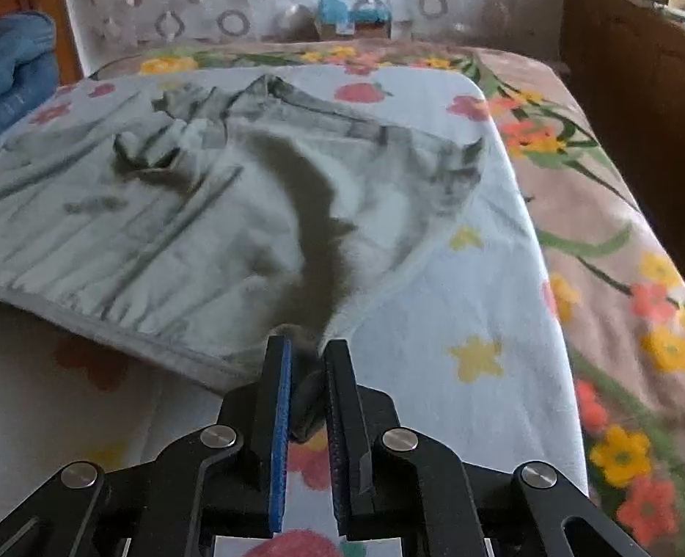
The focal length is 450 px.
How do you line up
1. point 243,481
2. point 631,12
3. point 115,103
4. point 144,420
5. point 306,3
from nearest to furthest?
point 243,481 → point 144,420 → point 115,103 → point 631,12 → point 306,3

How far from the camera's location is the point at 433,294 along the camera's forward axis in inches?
8.43

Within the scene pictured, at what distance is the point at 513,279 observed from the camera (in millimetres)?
221

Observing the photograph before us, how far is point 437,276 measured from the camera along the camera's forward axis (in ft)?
0.730

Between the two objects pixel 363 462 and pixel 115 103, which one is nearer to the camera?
pixel 363 462

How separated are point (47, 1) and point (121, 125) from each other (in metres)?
2.039

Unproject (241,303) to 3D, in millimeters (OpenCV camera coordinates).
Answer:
(-44, 11, 195)

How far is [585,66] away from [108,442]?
6.825 feet

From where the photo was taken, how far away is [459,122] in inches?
13.63

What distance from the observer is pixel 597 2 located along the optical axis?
1388 mm

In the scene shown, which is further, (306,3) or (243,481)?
(306,3)

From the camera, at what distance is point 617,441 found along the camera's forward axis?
0.405m

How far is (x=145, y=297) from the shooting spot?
0.198m

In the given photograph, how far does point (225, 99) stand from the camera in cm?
35.9

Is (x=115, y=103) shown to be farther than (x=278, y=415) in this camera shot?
Yes

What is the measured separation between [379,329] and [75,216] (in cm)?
20.1

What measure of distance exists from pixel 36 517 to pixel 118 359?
0.464 feet

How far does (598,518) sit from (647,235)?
764 millimetres

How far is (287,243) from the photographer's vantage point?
0.221m

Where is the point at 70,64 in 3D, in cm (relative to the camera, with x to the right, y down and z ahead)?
(-138.4, -107.6, 183.5)

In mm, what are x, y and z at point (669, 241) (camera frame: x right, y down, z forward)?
(1030, -87, 1153)

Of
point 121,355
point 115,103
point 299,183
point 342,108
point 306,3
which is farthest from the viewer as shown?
point 306,3

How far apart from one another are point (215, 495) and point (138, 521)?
15mm
